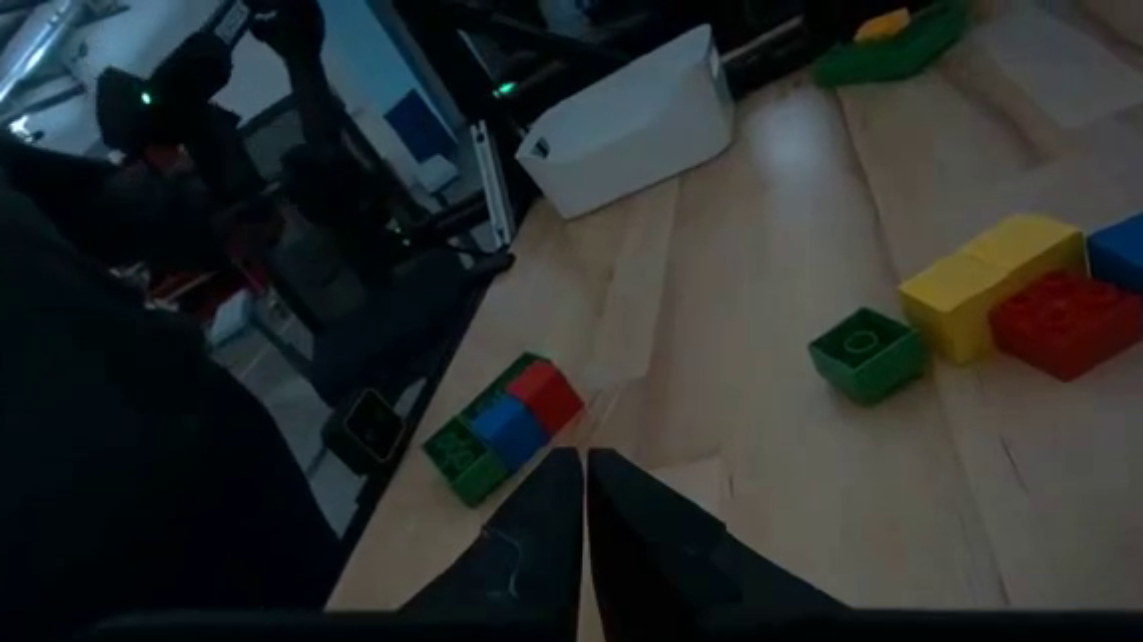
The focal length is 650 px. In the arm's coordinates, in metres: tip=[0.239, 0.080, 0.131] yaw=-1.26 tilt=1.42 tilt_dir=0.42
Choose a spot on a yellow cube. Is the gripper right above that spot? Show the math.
Yellow cube: pixel (950, 298)
Going straight down, the gripper lands: below the image
Gap right in the image ≈ 0.113 m
Gap up in the image ≈ 0.151 m
Image right, in the arm's axes = (cos(yaw), sin(yaw)) = (cos(-1.26), sin(-1.26)) = (0.306, -0.952)
Image up, in the arm's axes = (-sin(yaw), cos(yaw)) = (0.952, 0.306)
Move = gap right × image right + gap up × image up = 0.113 × (0.306, -0.952) + 0.151 × (0.952, 0.306) = (0.178, -0.061) m
Target = tip + move = (0.239, 0.080) + (0.178, -0.061) = (0.417, 0.019) m
Distance to move = √(0.178² + (-0.061)²) = 0.188 m
Lined up (within 0.02 m)? 0.188 ≥ 0.02, so no
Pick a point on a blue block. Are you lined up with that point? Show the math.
Blue block: pixel (507, 427)
Going straight down, the gripper lands: below the image
Gap right in the image ≈ -0.102 m
Gap up in the image ≈ 0.216 m
Image right, in the arm's axes = (cos(yaw), sin(yaw)) = (cos(-1.26), sin(-1.26)) = (0.306, -0.952)
Image up, in the arm's axes = (-sin(yaw), cos(yaw)) = (0.952, 0.306)
Move = gap right × image right + gap up × image up = -0.102 × (0.306, -0.952) + 0.216 × (0.952, 0.306) = (0.174, 0.163) m
Target = tip + move = (0.239, 0.080) + (0.174, 0.163) = (0.413, 0.243) m
Distance to move = √(0.174² + 0.163²) = 0.238 m
Lined up (within 0.02 m)? 0.238 ≥ 0.02, so no
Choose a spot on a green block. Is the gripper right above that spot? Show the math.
Green block: pixel (870, 355)
Going straight down, the gripper lands: below the image
Gap right in the image ≈ 0.077 m
Gap up in the image ≈ 0.148 m
Image right, in the arm's axes = (cos(yaw), sin(yaw)) = (cos(-1.26), sin(-1.26)) = (0.306, -0.952)
Image up, in the arm's axes = (-sin(yaw), cos(yaw)) = (0.952, 0.306)
Move = gap right × image right + gap up × image up = 0.077 × (0.306, -0.952) + 0.148 × (0.952, 0.306) = (0.164, -0.028) m
Target = tip + move = (0.239, 0.080) + (0.164, -0.028) = (0.403, 0.052) m
Distance to move = √(0.164² + (-0.028)²) = 0.166 m
Lined up (within 0.02 m)? 0.166 ≥ 0.02, so no
